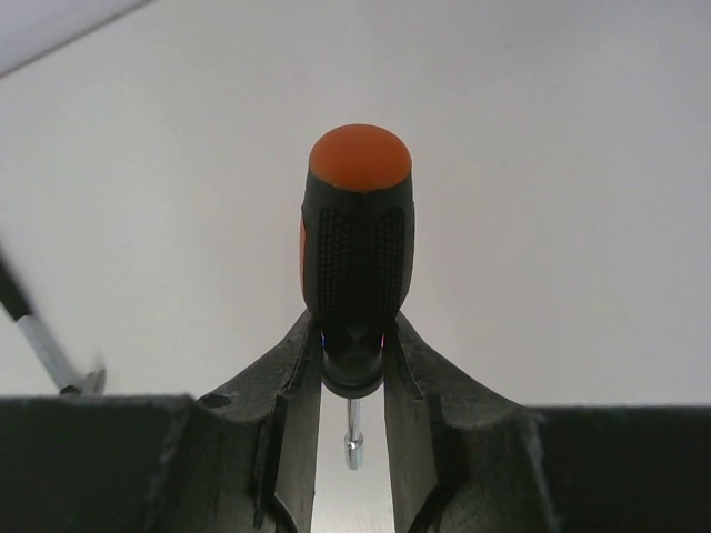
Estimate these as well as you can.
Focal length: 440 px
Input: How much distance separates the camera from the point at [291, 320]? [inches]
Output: The depth is 13.1 inches.
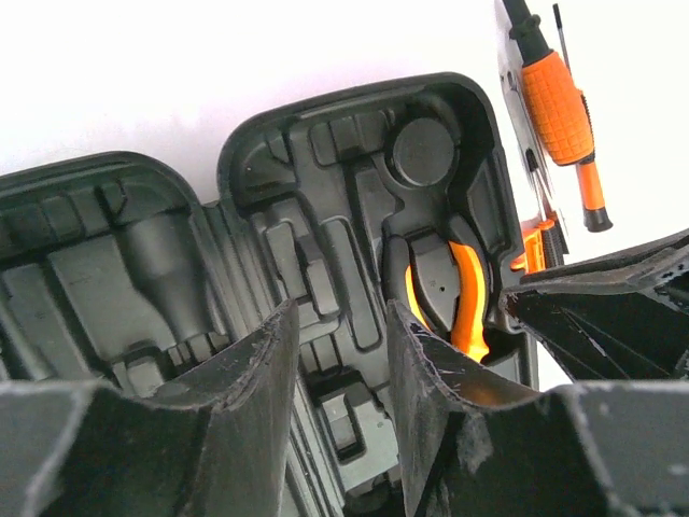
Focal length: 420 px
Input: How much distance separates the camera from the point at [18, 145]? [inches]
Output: The depth is 6.9 inches.
